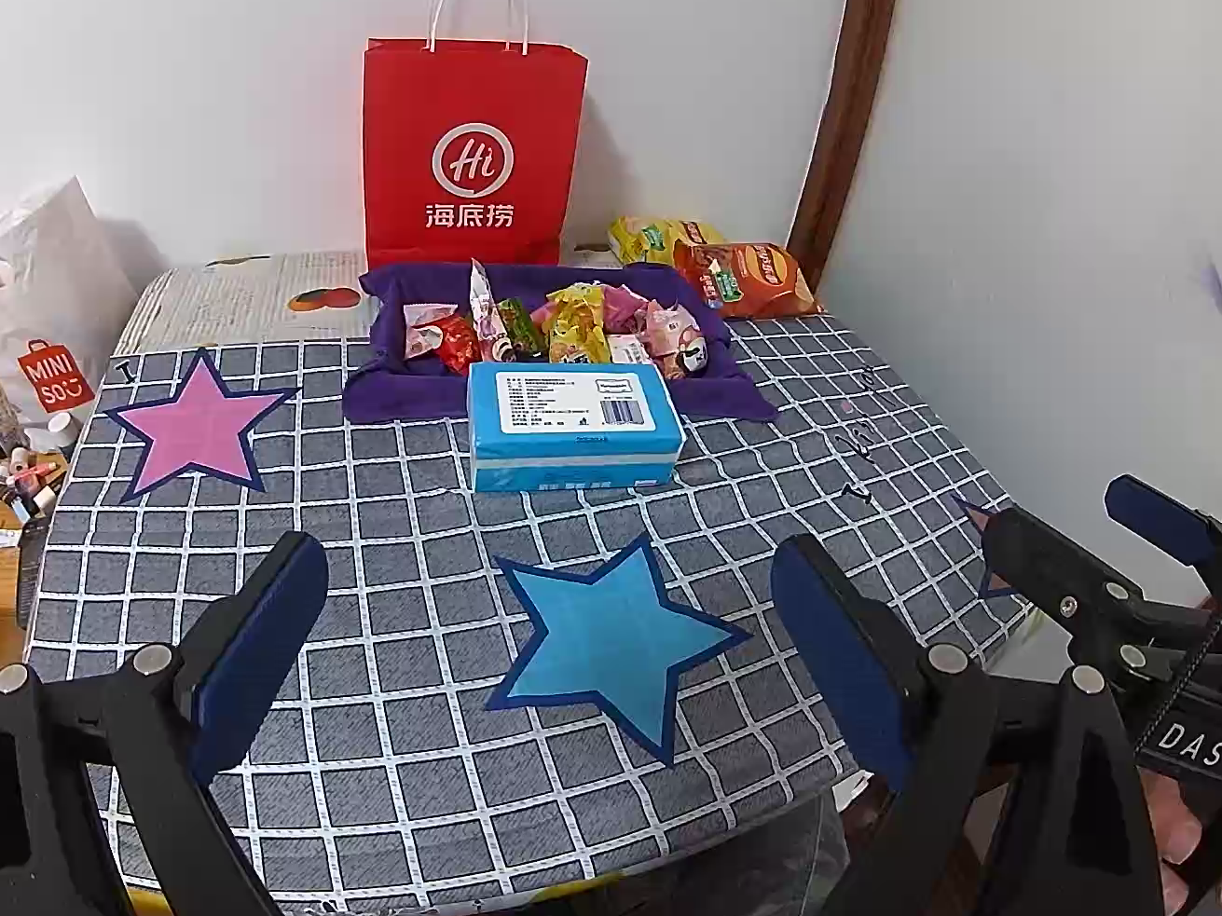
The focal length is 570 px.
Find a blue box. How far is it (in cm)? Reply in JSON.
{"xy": [546, 423], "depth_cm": 40.9}
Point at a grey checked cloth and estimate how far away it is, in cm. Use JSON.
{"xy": [380, 793], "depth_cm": 23.5}
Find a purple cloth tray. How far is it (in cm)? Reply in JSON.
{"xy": [391, 389], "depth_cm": 45.8}
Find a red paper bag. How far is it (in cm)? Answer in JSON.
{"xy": [468, 129], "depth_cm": 53.7}
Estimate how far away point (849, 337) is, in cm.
68.9
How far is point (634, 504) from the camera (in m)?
0.428
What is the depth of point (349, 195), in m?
0.664
